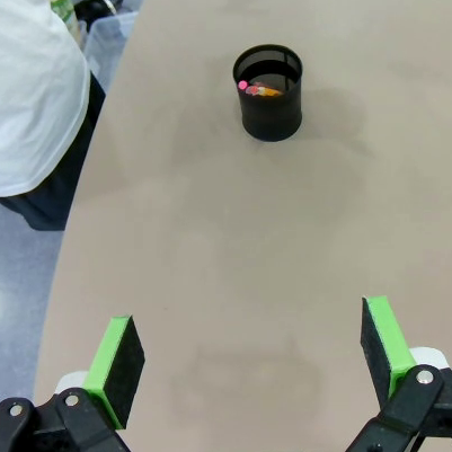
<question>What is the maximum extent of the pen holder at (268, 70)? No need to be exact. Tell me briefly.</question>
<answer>Looks like 12 centimetres.</answer>
